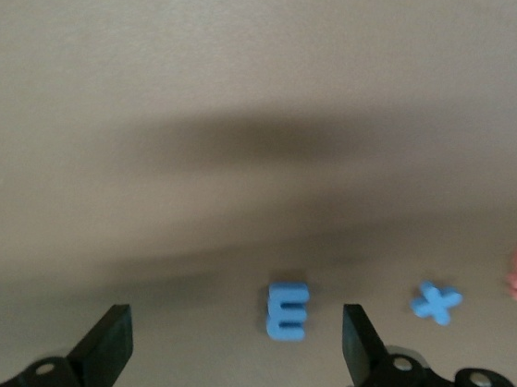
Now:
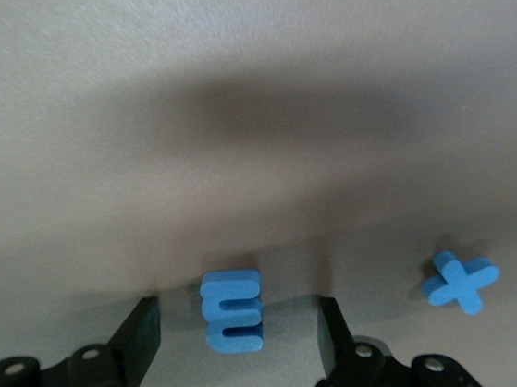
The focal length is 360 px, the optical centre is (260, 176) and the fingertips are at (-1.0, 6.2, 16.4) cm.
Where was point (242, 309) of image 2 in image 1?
[295, 310]
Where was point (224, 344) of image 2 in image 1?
[278, 332]
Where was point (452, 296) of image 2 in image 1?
[431, 311]
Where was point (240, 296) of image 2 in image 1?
[295, 300]
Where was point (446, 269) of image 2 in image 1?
[428, 293]
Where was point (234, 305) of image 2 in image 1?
[290, 307]
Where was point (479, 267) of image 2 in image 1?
[450, 293]
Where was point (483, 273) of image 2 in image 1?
[452, 298]
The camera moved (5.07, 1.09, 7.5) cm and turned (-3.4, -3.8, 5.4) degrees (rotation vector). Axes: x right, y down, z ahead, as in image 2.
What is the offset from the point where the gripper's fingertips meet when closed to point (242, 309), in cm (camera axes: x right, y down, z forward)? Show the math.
Same point in image 1: (295, 310)
Lens distortion: small
Corrected for the turn = (295, 310) rotated by (3.4, 3.8, -5.4) degrees = (330, 282)
Shift in x = 330 − 242 = 88 px
Pixels from centre = 330 − 260 = 70 px
Depth = (focal length × move right − pixels from centre × move ahead) / shift = (360 × 5.07 − 70 × 7.5) / 88 = (1825.2 − 525) / 88 = 1300.2 / 88 = 14.8 cm
Right of the camera = (x − centre x) × depth / focal length = (242 − 260) × 14.8 / 360 = -0.7 cm
Down from the camera = (y − centre y) × depth / focal length = (309 − 176) × 14.8 / 360 = 5.5 cm
Offset = (right, down, depth) − fingertips = (-0.7, 5.5, 14.8) − (-1.0, 6.2, 16.4) = (0.3, -0.7, -1.6) cm
Between the fingers? yes
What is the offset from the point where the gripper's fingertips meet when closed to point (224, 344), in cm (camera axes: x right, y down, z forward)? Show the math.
Same point in image 1: (278, 332)
Lens distortion: small
Corrected for the turn = (278, 332) rotated by (3.4, 3.8, -5.4) degrees = (315, 305)
Shift in x = 315 − 224 = 91 px
Pixels from centre = 315 − 260 = 55 px
Depth = (focal length × move right − pixels from centre × move ahead) / shift = (360 × 5.07 − 55 × 7.5) / 91 = (1825.2 − 412.5) / 91 = 1412.7 / 91 = 15.5 cm
Right of the camera = (x − centre x) × depth / focal length = (224 − 260) × 15.5 / 360 = -1.6 cm
Down from the camera = (y − centre y) × depth / focal length = (344 − 176) × 15.5 / 360 = 7.2 cm
Offset = (right, down, depth) − fingertips = (-1.6, 7.2, 15.5) − (-1.0, 6.2, 16.4) = (-0.6, 1.0, -0.9) cm
Between the fingers? maybe
